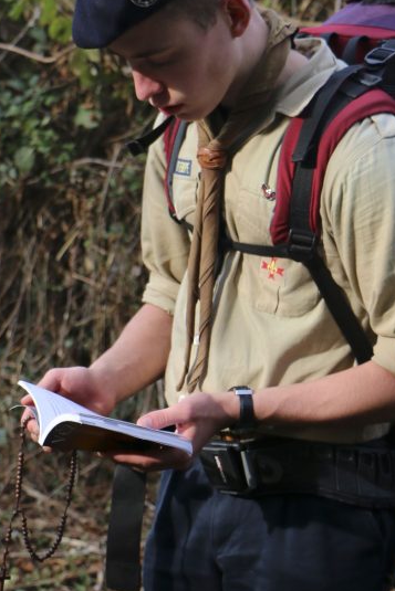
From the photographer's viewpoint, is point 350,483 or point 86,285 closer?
point 350,483

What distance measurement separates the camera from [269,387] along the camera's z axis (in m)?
1.88

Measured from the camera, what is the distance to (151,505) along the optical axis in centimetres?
475

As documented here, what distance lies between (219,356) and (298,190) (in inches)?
13.2

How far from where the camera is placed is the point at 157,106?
1.91m

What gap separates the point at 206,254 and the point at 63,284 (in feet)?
10.9

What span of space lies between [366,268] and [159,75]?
45cm

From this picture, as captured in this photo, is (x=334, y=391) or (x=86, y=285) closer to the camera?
(x=334, y=391)

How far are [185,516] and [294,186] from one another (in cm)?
63

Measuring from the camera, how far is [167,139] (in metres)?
2.16

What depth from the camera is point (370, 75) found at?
186cm

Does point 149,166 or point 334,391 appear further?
point 149,166

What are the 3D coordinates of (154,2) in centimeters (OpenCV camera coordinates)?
(-6, -43, 174)

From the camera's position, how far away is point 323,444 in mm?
1883

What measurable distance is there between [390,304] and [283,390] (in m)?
0.22

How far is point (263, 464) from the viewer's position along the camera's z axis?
189cm

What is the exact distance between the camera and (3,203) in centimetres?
534

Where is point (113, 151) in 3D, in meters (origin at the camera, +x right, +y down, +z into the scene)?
(-0.36, -0.61, 4.95)

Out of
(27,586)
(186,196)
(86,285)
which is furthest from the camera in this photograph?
(86,285)

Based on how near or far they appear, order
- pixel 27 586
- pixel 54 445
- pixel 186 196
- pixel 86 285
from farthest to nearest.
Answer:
pixel 86 285
pixel 27 586
pixel 186 196
pixel 54 445

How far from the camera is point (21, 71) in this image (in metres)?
5.26

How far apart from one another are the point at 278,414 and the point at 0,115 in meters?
3.69

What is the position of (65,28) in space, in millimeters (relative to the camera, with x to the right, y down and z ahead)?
(-528, -1073, 4713)
